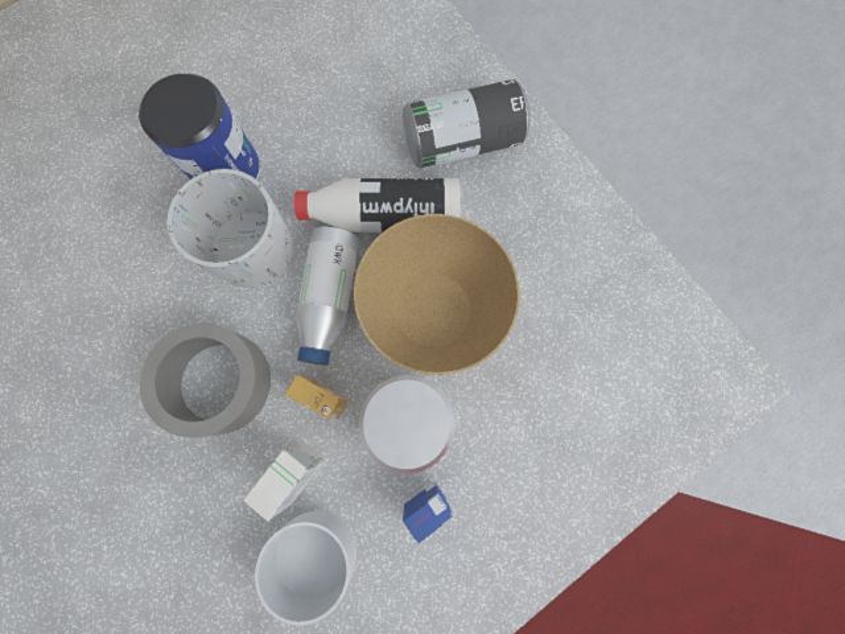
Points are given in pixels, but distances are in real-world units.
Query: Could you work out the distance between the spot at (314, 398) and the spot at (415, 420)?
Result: 10 centimetres.
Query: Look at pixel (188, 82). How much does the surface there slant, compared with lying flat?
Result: 1 deg.
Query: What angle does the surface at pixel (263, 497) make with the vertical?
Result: 90 deg.
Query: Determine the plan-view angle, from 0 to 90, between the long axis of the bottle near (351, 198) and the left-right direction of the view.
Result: 0 deg.
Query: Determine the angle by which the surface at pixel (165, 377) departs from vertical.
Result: 0 deg.
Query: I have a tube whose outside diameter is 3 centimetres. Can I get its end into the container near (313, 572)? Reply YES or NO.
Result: YES.
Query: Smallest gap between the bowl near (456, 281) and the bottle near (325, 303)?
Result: 2 centimetres.
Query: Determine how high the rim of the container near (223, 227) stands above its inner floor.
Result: 8 centimetres.
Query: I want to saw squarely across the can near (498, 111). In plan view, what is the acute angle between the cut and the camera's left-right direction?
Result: 71 deg.
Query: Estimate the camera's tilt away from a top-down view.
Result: 12 deg.
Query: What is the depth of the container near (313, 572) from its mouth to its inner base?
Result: 5 centimetres.
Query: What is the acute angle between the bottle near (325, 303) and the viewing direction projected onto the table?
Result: 3 deg.
